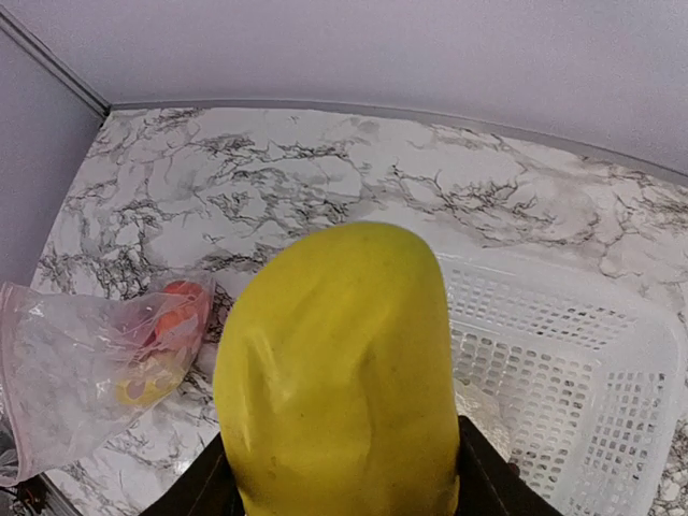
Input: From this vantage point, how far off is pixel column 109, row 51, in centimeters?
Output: 50.7 cm
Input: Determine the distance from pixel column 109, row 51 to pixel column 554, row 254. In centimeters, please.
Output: 74.7 cm
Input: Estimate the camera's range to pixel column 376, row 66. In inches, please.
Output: 16.1 in
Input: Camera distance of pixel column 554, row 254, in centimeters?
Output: 34.5 cm
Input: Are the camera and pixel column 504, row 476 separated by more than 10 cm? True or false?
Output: false
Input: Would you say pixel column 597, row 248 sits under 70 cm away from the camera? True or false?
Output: true
